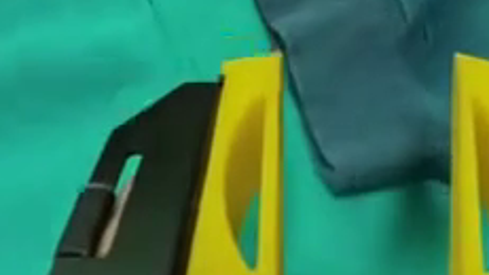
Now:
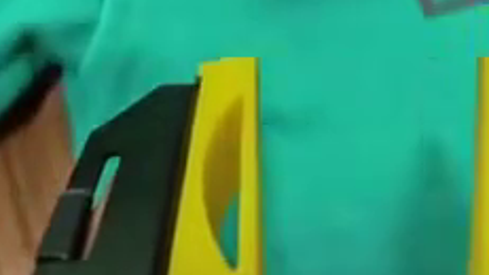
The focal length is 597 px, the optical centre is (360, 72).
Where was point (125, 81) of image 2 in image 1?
out of view
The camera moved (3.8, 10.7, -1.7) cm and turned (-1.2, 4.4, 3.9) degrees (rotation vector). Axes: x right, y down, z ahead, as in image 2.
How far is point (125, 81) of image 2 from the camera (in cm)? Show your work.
Same point in image 1: out of view, so can't triangulate
Estimated depth ≈ 22.7 cm
